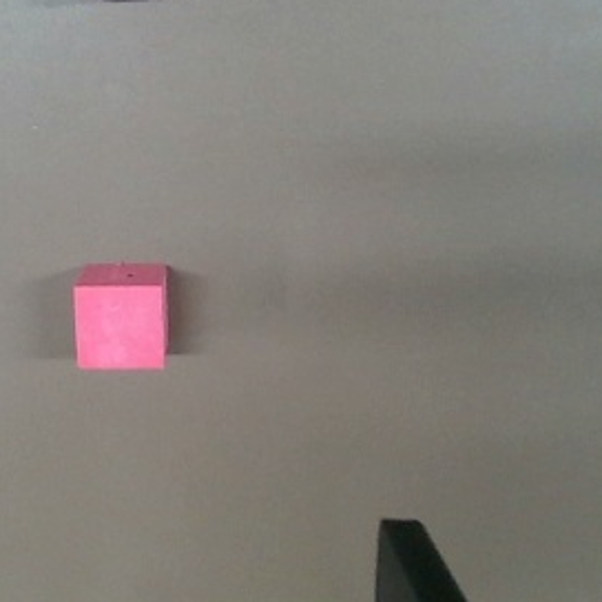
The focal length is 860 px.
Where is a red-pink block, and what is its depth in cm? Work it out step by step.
Position in the image: (120, 299)
Endpoints: (120, 264), (120, 368)
Apparent size = 368 − 264 = 104 px
Physical size ≈ 7.3 cm
Distance from the camera = focal length × physical size ÷ apparent size = 860 × 7.3 ÷ 104 = 60.4 cm
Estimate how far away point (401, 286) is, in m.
0.626
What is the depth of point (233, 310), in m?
0.633
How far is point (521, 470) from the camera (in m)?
0.655
